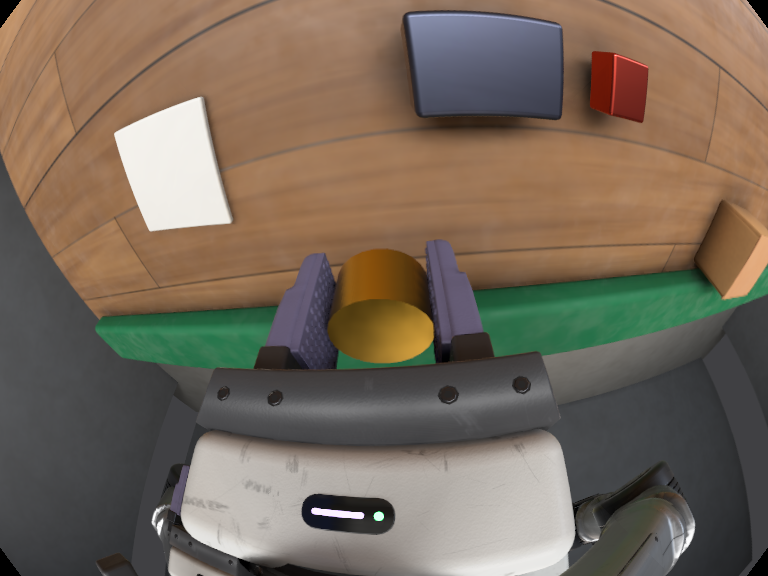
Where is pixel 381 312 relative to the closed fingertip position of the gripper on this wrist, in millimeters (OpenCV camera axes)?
(0, 14, -28)

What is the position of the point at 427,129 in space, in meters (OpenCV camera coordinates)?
(0.034, -0.123, 0.192)

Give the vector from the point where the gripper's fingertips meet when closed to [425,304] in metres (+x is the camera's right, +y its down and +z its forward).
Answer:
(0.017, 0.011, -0.024)

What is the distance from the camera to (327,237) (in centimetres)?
26.6

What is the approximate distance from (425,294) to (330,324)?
0.040m

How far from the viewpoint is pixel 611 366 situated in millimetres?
2201

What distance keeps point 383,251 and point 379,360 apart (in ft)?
0.164

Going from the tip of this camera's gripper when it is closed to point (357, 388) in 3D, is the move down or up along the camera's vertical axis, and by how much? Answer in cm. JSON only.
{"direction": "down", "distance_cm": 2.9}

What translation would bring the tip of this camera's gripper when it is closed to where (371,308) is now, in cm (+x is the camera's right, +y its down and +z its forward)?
(-0.3, 1.2, -3.0)

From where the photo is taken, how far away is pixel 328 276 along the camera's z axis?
12.3cm

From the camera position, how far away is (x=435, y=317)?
9.4 cm

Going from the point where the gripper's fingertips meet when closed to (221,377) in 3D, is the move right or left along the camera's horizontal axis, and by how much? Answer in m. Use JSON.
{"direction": "left", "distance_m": 0.047}

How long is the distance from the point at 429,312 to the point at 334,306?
0.123 ft

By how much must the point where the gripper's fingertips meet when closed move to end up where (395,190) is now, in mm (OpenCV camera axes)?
(11, -79, 99)

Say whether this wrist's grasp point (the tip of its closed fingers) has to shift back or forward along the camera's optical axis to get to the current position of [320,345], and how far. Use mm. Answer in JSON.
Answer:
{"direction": "back", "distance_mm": 29}

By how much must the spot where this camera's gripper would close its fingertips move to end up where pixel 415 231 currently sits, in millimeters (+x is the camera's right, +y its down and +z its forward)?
(31, -49, 128)

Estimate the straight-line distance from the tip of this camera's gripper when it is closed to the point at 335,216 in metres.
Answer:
0.140

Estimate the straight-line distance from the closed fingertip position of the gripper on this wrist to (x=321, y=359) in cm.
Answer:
4.9

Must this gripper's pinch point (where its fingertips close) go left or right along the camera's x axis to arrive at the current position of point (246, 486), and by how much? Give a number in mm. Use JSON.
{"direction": "left", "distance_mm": 30}

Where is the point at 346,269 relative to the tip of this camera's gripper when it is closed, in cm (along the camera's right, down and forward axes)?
(-1.5, -0.3, -1.2)
